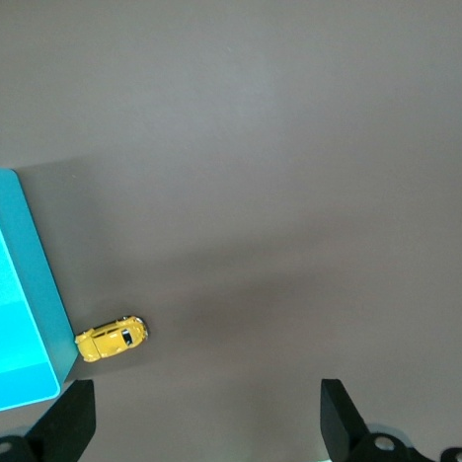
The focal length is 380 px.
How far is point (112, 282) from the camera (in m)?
0.583
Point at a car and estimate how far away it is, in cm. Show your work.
Pixel: (99, 343)
Edges: (79, 350), (145, 326)
Span in the image = sqrt((145 - 79)^2 + (350 - 326)^2) = 70 px
True span: about 10.9 cm
Distance from the camera = focal length * true span / span in the image = 380 * 10.9 / 70 = 59.2 cm
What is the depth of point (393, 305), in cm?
60.5
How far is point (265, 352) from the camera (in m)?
0.616
